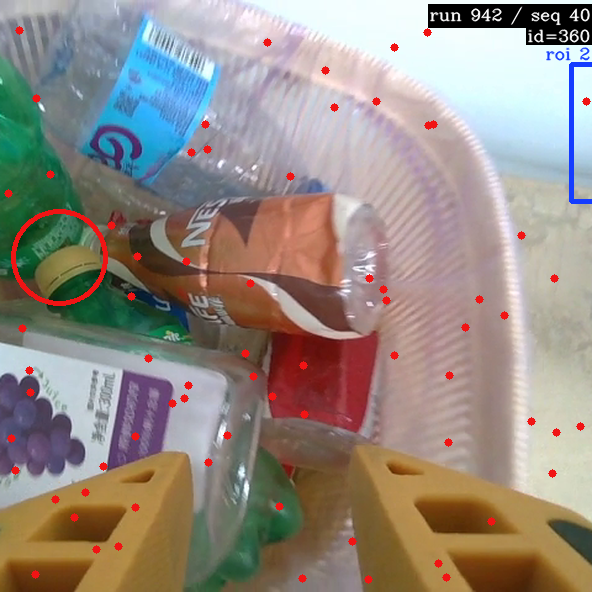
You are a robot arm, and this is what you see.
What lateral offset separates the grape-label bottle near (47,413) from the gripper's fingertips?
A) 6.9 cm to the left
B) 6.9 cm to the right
A
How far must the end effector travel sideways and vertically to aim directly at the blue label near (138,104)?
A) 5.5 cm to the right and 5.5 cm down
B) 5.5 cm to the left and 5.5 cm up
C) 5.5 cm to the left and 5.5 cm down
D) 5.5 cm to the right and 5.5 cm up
B
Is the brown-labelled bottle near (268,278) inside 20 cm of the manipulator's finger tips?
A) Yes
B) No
A
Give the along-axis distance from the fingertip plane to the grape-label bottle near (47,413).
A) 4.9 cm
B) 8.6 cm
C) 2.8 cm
A
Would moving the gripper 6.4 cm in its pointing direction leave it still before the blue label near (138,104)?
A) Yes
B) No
A
